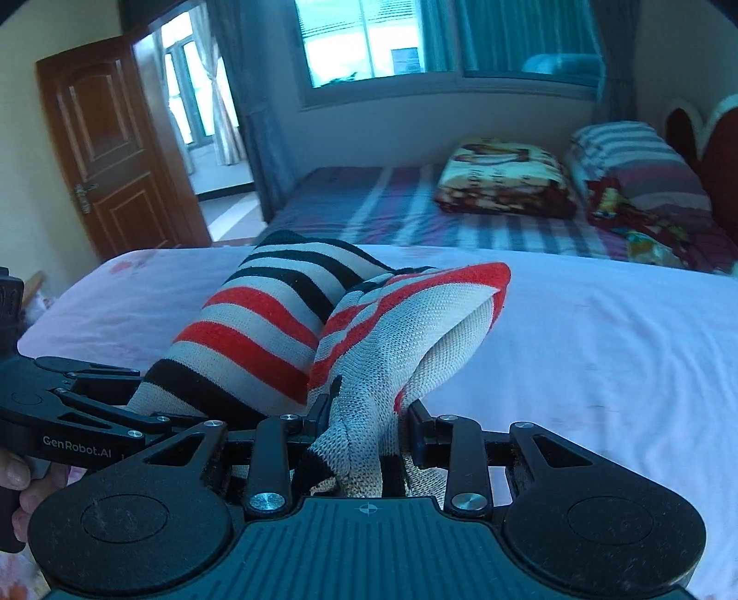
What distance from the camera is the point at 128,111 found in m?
1.48

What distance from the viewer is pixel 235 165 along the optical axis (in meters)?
3.17

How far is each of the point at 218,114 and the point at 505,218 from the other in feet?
10.75

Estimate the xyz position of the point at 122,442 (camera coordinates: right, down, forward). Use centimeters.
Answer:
(-10.7, 5.4, 11.2)

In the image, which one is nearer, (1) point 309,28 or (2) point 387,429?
(2) point 387,429

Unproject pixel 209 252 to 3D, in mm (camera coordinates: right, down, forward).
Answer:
(-298, -122, 573)

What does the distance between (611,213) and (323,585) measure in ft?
4.26

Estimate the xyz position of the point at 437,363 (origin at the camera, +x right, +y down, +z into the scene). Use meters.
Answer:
(0.024, 0.016, 0.120)

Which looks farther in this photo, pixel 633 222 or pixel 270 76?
pixel 270 76

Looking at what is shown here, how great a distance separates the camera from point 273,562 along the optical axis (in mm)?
42

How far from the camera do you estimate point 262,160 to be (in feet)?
5.30

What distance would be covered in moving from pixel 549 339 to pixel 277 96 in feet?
6.01

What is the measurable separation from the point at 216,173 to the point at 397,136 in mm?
2509

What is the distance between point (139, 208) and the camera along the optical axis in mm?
1774

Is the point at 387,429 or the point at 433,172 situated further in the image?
the point at 433,172

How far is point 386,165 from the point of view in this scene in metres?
1.67

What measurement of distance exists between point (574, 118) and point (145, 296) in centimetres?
186.2

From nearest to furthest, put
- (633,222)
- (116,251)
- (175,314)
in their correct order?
(175,314), (633,222), (116,251)

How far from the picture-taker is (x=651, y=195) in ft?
2.75

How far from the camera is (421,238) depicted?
104.7 cm

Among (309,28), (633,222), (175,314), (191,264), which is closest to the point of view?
(175,314)

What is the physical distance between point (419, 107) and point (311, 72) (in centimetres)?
63.7

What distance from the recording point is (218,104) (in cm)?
282.9
